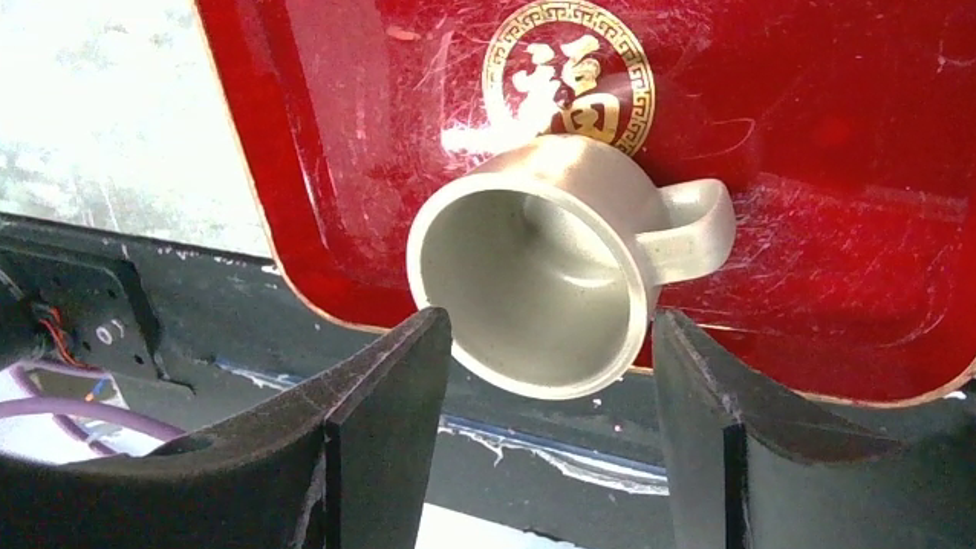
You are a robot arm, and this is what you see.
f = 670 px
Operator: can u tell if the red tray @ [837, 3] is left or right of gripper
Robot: Right.
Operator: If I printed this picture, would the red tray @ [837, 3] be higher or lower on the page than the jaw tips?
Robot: Higher.
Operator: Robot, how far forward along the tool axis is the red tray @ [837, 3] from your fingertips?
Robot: 2.7 inches.
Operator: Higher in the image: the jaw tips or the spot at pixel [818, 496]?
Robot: The jaw tips.
